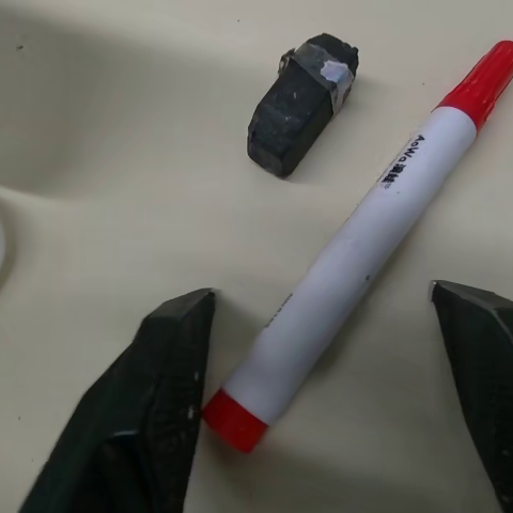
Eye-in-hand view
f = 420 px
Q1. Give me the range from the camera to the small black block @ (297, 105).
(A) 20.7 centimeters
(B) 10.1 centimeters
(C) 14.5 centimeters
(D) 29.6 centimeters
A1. B

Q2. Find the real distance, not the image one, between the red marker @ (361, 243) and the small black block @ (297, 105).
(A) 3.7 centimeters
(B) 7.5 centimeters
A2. A

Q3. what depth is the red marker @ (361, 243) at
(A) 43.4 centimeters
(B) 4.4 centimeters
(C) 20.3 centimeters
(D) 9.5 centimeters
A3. D

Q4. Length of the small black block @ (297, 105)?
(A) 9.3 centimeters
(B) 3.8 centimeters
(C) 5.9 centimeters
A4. B

